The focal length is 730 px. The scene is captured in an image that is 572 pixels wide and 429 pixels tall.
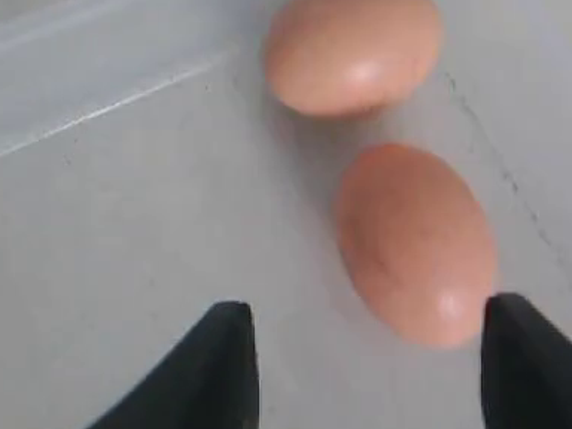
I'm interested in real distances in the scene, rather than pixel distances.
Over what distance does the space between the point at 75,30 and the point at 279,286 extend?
109 millimetres

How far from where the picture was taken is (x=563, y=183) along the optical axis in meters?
0.251

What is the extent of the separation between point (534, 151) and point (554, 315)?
0.057 meters

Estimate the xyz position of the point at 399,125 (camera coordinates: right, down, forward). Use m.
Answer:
(0.040, -0.031, 0.252)

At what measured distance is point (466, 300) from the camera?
0.198 m

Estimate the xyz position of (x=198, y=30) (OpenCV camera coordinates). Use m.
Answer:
(-0.030, -0.063, 0.252)

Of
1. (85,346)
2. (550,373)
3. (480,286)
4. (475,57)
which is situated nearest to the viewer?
(550,373)

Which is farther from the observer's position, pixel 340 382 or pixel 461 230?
pixel 340 382

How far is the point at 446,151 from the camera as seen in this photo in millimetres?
251

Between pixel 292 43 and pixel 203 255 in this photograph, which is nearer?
pixel 292 43

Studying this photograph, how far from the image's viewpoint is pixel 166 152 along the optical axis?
0.244m

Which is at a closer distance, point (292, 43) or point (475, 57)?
point (292, 43)

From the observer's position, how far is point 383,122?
0.826 ft

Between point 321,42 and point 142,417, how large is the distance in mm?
146

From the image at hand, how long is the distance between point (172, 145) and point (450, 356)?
114 millimetres

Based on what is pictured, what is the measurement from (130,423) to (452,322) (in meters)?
0.127

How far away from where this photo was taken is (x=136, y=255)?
237 millimetres

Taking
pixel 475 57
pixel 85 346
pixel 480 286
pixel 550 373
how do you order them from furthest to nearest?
1. pixel 475 57
2. pixel 85 346
3. pixel 480 286
4. pixel 550 373

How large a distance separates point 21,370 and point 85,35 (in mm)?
107

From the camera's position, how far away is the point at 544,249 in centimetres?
24.5

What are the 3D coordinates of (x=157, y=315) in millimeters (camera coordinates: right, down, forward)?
(-39, 30, 234)

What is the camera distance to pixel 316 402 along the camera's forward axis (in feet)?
0.762

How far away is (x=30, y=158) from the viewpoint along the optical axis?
24.0 centimetres
